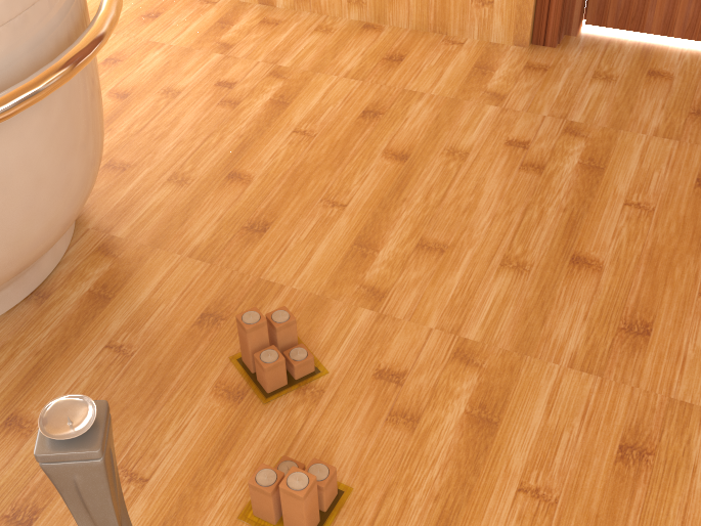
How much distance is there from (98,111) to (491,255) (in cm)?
87

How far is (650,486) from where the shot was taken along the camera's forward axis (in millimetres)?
1511

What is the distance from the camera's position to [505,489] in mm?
1510

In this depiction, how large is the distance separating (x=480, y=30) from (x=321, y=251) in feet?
3.40

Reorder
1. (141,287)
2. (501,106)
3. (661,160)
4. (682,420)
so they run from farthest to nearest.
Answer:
(501,106), (661,160), (141,287), (682,420)

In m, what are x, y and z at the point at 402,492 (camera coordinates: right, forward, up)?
(0.09, 1.51, -0.38)

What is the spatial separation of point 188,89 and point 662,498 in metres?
1.65

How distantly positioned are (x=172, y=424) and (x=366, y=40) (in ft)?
4.88

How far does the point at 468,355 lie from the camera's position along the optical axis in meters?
1.74

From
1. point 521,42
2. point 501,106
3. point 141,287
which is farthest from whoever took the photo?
point 521,42

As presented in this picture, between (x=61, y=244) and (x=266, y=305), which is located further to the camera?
(x=61, y=244)

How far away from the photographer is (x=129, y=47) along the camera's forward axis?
8.95ft

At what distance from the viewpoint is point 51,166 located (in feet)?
5.37

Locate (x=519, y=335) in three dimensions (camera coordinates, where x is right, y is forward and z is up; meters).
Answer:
(0.33, 1.78, -0.14)

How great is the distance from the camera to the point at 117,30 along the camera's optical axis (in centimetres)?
282

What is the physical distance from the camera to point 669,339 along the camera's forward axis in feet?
5.78

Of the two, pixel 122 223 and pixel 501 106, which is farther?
pixel 501 106

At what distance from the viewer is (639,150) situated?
88.0 inches

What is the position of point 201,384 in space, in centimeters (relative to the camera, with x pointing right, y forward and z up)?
(-28, 170, -23)

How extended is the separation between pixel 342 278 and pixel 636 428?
0.65 meters

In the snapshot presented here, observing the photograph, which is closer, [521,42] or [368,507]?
[368,507]

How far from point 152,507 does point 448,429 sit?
527 millimetres

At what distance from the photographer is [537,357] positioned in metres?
1.73
